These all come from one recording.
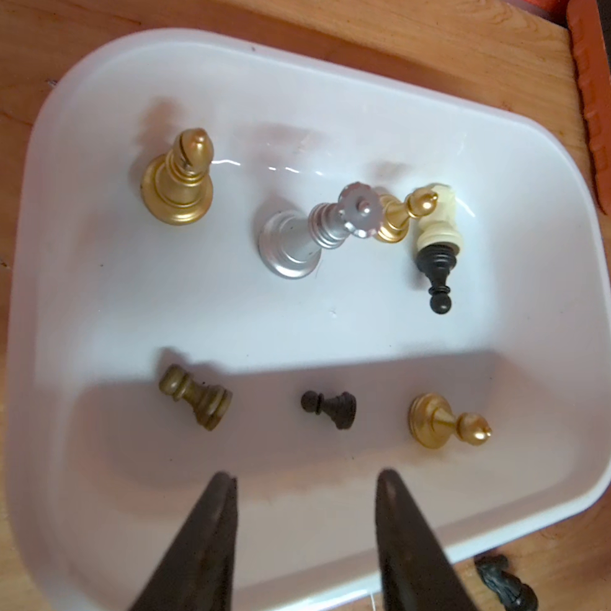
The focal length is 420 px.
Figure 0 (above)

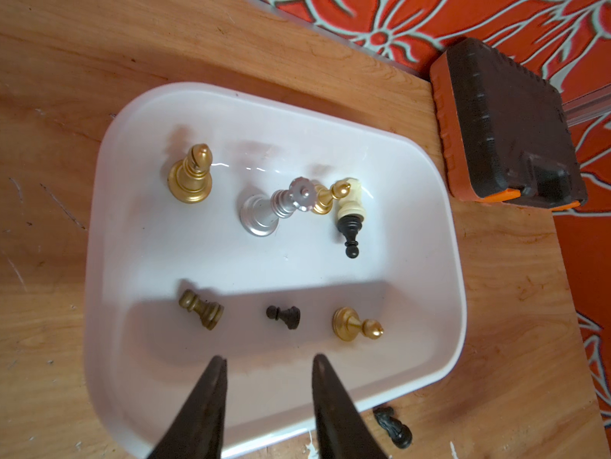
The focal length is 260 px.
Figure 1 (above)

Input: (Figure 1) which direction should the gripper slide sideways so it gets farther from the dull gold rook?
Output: right
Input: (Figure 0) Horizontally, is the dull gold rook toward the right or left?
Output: left
